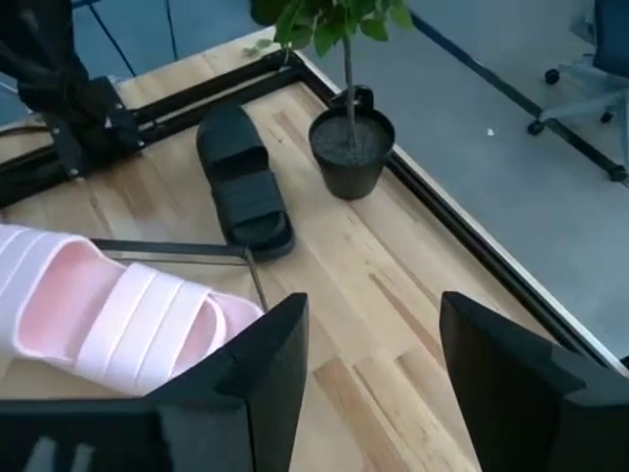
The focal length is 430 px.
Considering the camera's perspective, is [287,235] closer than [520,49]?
Yes

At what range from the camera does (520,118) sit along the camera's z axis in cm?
200.0

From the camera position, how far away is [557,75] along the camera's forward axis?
84.40 inches

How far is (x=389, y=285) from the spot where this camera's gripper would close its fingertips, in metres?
0.48

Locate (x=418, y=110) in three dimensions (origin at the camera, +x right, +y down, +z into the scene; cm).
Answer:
(51.3, -61.2, 205.5)

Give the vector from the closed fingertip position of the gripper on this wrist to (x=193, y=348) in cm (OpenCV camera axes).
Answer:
(-11.3, 7.1, 23.7)

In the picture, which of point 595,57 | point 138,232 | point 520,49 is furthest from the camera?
point 520,49

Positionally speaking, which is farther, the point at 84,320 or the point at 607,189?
the point at 607,189

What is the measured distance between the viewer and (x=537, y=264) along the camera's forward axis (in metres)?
1.56

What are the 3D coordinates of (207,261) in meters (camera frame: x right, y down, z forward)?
(-0.105, 0.025, 0.429)

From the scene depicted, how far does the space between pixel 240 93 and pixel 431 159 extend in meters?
1.28

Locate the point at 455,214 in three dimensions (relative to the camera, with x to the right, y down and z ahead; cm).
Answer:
(20.8, -3.2, 61.5)

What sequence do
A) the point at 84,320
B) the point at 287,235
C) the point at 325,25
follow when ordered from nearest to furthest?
the point at 84,320 → the point at 325,25 → the point at 287,235

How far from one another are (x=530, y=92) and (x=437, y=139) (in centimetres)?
62.4

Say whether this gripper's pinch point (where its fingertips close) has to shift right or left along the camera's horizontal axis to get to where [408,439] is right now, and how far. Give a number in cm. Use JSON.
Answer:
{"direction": "right", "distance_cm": 8.9}

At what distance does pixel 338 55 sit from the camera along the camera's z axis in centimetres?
231.8

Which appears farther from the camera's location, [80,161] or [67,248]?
[80,161]

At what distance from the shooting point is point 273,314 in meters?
0.09

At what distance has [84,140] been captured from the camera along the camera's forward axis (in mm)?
673

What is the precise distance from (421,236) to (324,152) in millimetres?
184

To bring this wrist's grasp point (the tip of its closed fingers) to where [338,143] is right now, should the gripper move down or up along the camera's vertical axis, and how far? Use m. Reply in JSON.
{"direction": "up", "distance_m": 0.149}

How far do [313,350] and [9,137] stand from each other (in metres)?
0.64

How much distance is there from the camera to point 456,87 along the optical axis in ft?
7.02

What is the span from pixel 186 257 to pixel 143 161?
35.2cm

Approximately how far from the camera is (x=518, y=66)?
2.22 meters

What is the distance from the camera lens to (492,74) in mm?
2190

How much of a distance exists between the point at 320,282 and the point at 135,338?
0.29 m
